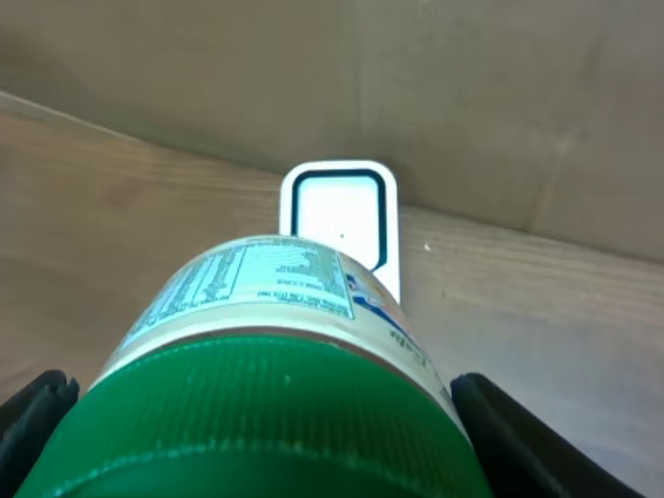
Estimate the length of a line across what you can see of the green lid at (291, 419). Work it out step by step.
Physical size ≈ 5.2 cm
Edge pixels: (63, 421), (448, 419)
Size in the image = sqrt((448 - 63)^2 + (421 - 419)^2) = 385 px
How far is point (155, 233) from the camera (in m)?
0.548
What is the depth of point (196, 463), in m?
0.055
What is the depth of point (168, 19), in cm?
46.1
